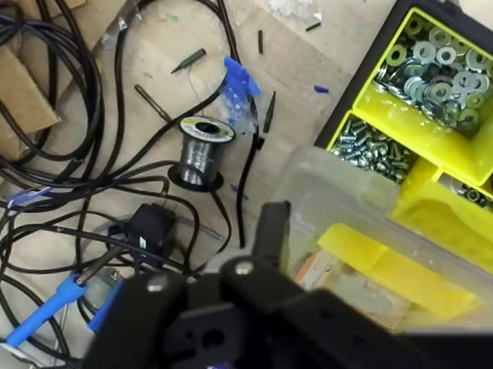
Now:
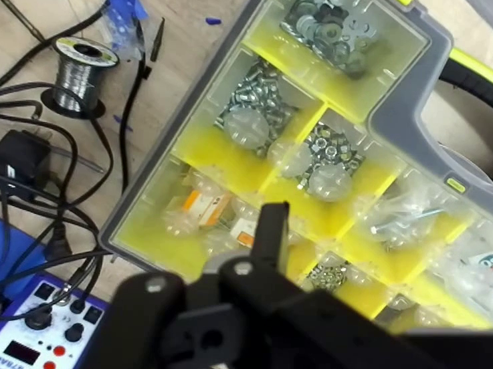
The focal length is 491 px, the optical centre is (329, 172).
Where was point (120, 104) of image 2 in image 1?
[237, 174]
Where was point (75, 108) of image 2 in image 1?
[197, 182]
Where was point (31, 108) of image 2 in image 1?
[160, 183]
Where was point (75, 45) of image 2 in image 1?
[197, 124]
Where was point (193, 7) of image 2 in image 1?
[302, 78]
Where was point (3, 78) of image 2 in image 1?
[136, 156]
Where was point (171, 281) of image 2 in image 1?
on the gripper
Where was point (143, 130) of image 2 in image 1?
[258, 197]
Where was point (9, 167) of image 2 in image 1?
[141, 238]
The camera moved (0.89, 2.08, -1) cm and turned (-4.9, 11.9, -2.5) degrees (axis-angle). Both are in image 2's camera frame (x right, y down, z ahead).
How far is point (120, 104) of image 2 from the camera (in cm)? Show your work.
In image 1: (237, 174)
Lens distortion: small
With the camera's turn undone = (237, 174) rotated by (4.9, -11.9, 2.5) degrees = (126, 124)
Parallax in y = 124 − 104 = 20 px
Pixels from centre = 124 − 172 = -48 px
Depth = (focal length × move down − pixels from centre × move ahead) / parallax = (491 × 2.08 − (-48) × (-1)) / 20 = (1021.28 − 48) / 20 = 973.28 / 20 = 48.7 cm
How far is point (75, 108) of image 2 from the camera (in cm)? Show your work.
In image 1: (197, 182)
Lens distortion: small
With the camera's turn undone = (197, 182) rotated by (4.9, -11.9, 2.5) degrees = (79, 130)
Parallax in y = 130 − 108 = 22 px
Pixels from centre = 130 − 172 = -42 px
Depth = (focal length × move down − pixels from centre × move ahead) / parallax = (491 × 2.08 − (-42) × (-1)) / 22 = (1021.28 − 42) / 22 = 979.28 / 22 = 44.5 cm
